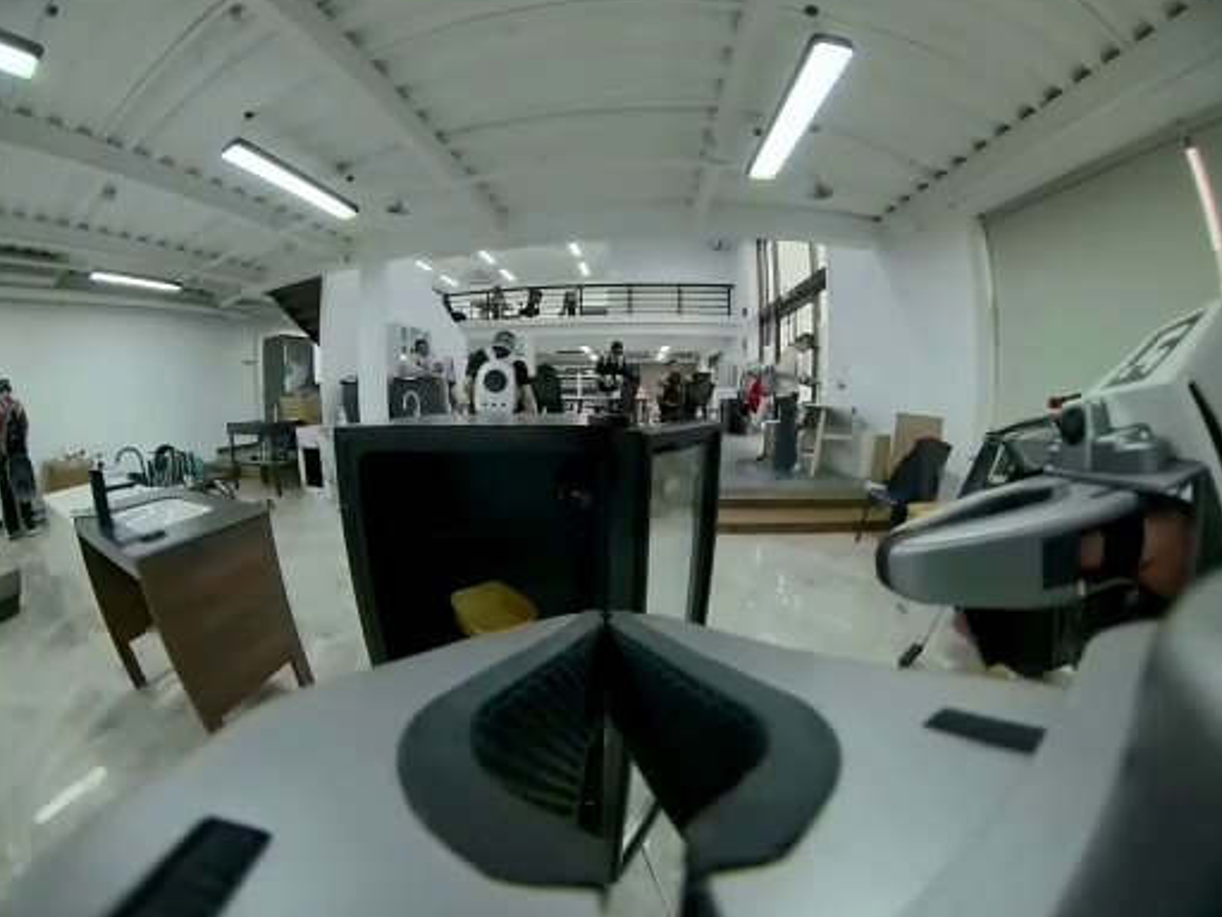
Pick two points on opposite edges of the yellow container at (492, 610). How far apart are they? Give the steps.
True size ≈ 12.8 cm
Opposite edges: (457, 617), (524, 597)
Size in the image = √((524 - 457)² + (617 - 597)²) = 70 px
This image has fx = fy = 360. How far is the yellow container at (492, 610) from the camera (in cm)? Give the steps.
Depth = focal length · true size / size in the image = 360 · 12.8 / 70 = 65.8 cm
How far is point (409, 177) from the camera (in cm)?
242.3
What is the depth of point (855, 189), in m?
2.324
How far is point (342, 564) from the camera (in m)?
2.080
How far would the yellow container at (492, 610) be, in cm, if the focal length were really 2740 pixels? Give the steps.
Depth = focal length · true size / size in the image = 2740 · 12.8 / 70 = 501.0 cm
